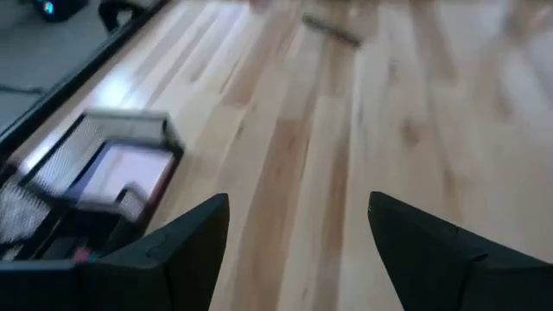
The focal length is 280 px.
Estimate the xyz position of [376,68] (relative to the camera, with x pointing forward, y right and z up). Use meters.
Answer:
(0.399, 0.140, 0.128)

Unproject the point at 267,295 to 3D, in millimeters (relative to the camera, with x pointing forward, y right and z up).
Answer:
(221, -9, -110)

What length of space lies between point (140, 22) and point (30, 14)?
3605 millimetres

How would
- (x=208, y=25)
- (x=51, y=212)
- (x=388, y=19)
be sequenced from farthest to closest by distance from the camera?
(x=208, y=25) → (x=388, y=19) → (x=51, y=212)

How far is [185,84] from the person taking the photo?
1.366 feet

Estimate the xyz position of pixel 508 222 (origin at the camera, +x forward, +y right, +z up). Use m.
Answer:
(0.241, 0.200, -0.056)

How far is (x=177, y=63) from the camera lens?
45.7 cm

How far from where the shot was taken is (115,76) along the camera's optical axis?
449 mm

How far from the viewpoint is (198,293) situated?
0.242 feet

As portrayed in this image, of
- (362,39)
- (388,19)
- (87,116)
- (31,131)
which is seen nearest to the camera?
(87,116)

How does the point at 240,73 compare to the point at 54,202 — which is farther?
the point at 240,73

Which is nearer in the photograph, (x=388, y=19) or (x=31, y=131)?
(x=31, y=131)

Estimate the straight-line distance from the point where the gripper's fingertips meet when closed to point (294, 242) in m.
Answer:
0.148

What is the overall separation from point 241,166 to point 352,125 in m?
0.139

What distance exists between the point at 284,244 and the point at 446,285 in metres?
0.189

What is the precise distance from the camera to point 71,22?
2828 millimetres

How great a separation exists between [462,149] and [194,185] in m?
0.286

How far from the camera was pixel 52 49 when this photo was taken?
8.122 ft

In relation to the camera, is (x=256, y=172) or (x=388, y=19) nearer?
(x=256, y=172)

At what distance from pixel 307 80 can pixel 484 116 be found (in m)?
0.220

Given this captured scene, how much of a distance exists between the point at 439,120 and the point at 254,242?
0.252 meters

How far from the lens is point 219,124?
35.2 cm

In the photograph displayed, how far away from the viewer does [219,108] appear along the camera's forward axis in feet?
1.225

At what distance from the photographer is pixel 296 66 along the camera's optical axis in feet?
1.373

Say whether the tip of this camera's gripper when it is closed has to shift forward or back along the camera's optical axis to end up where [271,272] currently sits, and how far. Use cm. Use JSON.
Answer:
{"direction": "forward", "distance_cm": 12.3}

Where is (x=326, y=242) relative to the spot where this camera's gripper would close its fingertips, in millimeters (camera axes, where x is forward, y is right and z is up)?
(135, 32, -55)

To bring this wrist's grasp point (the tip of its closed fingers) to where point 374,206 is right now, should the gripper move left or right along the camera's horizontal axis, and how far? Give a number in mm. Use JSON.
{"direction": "right", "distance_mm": 25}
